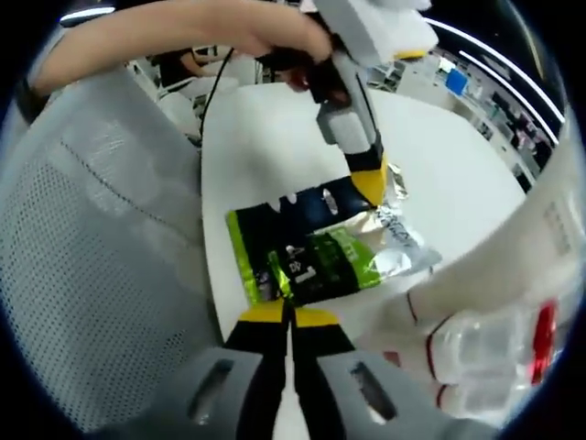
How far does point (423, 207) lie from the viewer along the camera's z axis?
194 mm

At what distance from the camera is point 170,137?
0.571 ft

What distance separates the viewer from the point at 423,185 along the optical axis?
216 mm

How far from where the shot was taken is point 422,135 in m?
0.305

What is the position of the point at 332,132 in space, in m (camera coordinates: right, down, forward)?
(0.027, -0.056, 0.114)

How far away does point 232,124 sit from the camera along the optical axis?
24.7cm

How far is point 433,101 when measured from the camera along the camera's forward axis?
1576mm

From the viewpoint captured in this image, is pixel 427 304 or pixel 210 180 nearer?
pixel 427 304

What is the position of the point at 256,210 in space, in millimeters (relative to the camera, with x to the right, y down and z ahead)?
(-30, -7, 165)

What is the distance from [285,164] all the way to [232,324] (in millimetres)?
165

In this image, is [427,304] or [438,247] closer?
[427,304]

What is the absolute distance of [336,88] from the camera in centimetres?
9.6

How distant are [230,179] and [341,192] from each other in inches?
4.36

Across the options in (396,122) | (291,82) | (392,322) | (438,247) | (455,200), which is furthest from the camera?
(396,122)

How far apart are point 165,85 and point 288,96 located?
1217 mm

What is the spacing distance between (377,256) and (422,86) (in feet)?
9.274

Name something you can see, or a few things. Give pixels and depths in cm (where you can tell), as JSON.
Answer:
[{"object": "clear bottle", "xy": [485, 353]}, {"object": "green-and-silver packet", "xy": [316, 257], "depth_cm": 13.8}]

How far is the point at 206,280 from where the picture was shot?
0.141 m
